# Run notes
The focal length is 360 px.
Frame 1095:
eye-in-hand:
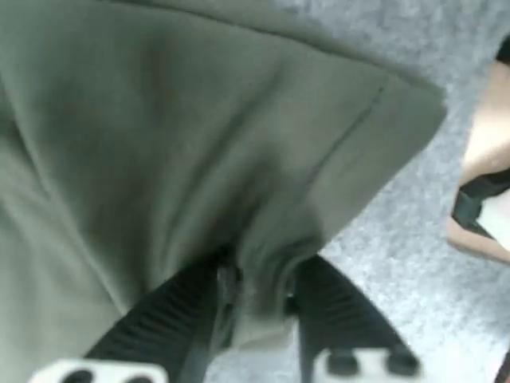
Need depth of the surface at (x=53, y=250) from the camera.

Approximately 0.11 m.

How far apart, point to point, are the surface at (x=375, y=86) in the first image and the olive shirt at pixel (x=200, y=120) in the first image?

Approximately 0.04 m.

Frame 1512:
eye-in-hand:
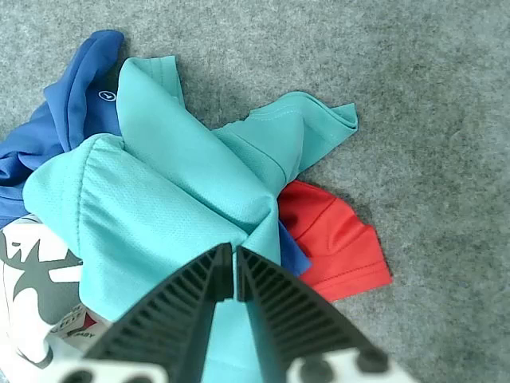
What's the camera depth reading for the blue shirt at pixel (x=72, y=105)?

Approximately 0.23 m.

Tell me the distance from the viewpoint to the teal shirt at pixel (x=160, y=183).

Approximately 0.17 m.

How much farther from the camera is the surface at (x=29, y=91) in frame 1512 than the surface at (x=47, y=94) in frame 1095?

0.21 m.

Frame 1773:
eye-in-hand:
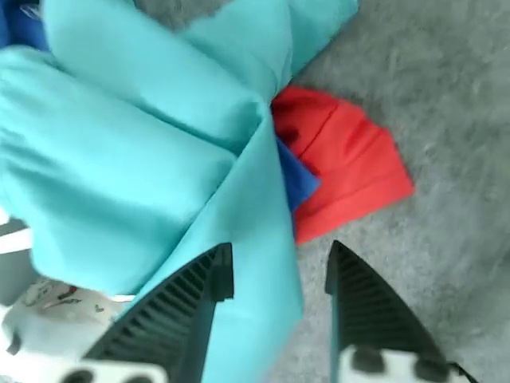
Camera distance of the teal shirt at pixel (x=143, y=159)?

Approximately 0.13 m.

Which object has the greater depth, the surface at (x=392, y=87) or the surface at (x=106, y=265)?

The surface at (x=392, y=87).

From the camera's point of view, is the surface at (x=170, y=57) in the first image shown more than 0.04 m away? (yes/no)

Yes.

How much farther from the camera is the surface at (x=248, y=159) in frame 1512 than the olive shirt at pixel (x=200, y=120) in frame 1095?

0.13 m.

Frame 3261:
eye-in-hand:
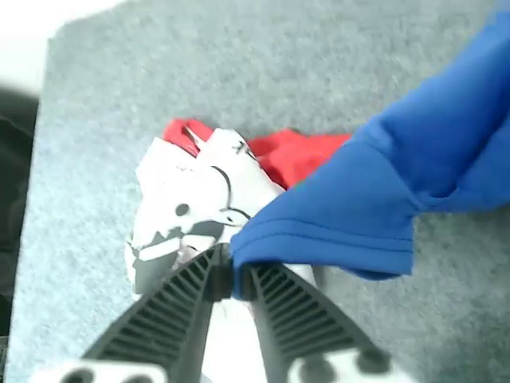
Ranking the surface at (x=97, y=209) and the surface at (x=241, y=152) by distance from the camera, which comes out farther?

The surface at (x=97, y=209).

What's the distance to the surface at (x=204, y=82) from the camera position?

Approximately 0.40 m.

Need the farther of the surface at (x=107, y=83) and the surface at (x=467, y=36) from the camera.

The surface at (x=107, y=83).

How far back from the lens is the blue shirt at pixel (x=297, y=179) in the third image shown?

Approximately 0.19 m.

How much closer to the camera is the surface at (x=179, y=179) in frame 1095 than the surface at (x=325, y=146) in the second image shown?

0.16 m.

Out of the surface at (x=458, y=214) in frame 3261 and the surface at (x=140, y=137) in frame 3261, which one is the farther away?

The surface at (x=140, y=137) in frame 3261.

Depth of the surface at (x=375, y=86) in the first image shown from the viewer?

Approximately 0.09 m.

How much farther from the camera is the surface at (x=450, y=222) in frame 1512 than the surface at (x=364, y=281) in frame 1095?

0.12 m.

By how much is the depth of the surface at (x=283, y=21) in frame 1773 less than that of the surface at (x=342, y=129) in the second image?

0.07 m.

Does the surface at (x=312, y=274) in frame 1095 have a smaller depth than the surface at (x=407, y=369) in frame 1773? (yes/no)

No.

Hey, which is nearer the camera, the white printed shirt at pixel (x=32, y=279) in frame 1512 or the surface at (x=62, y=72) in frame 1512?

The white printed shirt at pixel (x=32, y=279) in frame 1512.

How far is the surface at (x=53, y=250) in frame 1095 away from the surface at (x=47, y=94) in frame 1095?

Approximately 0.05 m.

